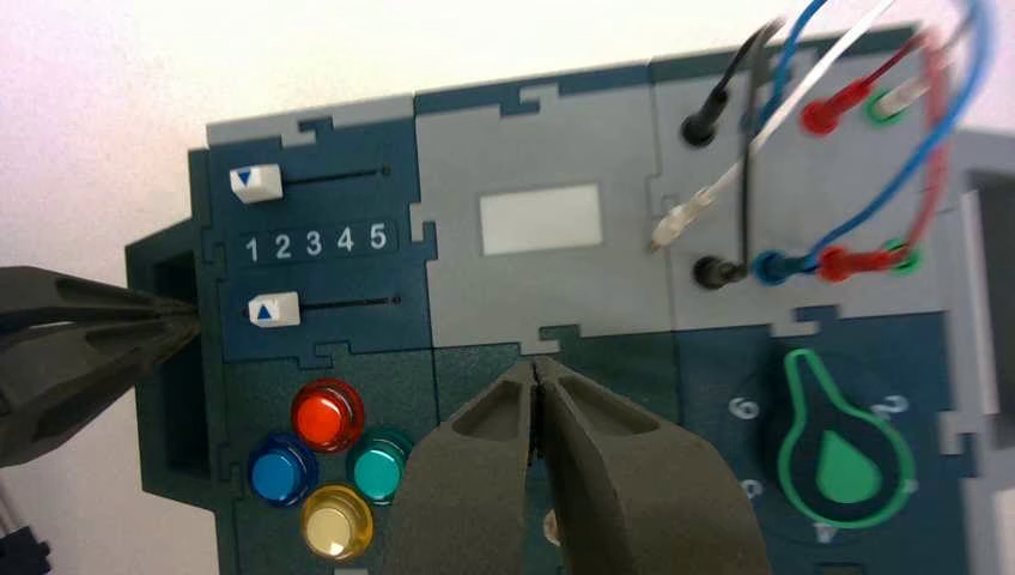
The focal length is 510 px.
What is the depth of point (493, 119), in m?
0.22
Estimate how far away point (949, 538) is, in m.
0.20
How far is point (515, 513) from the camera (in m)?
0.07
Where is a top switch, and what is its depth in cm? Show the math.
Location: (255, 180)
Opposite edges: (232, 187), (280, 180)
Size in the image = √((280 - 232)² + (187 - 180)²) = 49 px
Physical size ≈ 2.0 cm
Depth = focal length × physical size / size in the image = 510 × 2.0 / 49 = 20.8 cm
